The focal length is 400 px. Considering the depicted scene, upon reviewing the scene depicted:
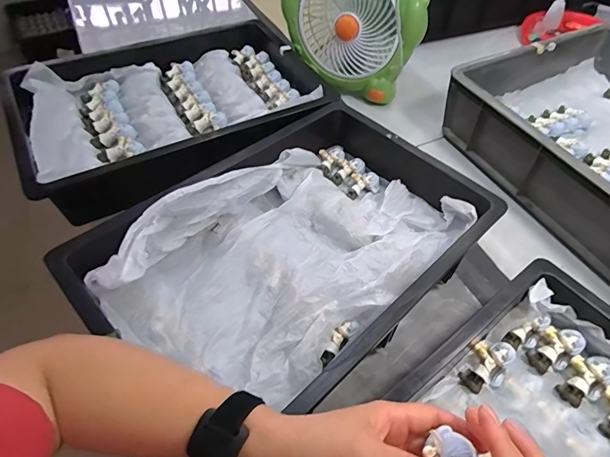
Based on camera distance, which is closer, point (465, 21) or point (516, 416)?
point (516, 416)

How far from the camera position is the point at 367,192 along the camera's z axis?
602 millimetres

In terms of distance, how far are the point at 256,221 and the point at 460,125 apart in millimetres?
385

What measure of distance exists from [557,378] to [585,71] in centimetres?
66.0

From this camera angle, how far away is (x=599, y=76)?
733 millimetres

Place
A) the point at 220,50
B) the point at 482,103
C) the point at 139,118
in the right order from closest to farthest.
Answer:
the point at 482,103
the point at 139,118
the point at 220,50

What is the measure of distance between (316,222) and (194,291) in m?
0.183

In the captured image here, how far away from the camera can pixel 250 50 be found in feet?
2.751

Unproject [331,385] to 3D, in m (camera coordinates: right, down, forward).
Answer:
(0.024, 0.138, 0.349)

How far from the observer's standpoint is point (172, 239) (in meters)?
0.507

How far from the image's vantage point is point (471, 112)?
0.623 metres

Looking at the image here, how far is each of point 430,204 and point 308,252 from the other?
19.1 centimetres

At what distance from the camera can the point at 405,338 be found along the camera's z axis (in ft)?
1.538

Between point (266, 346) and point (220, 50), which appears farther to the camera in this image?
point (220, 50)

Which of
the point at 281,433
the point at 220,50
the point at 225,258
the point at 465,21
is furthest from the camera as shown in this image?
the point at 465,21

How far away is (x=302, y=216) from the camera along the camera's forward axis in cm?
56.7

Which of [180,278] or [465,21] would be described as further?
[465,21]

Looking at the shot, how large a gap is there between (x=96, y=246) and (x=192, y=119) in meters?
0.315

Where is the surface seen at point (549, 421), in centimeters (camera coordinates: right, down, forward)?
(24.2, 19.2, 37.1)

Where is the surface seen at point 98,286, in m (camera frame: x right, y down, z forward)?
(-0.230, 0.066, 0.472)

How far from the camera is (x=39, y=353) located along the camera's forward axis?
12.65 inches

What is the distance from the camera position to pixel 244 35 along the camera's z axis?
0.848 meters

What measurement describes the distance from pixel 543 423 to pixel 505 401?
0.130 ft
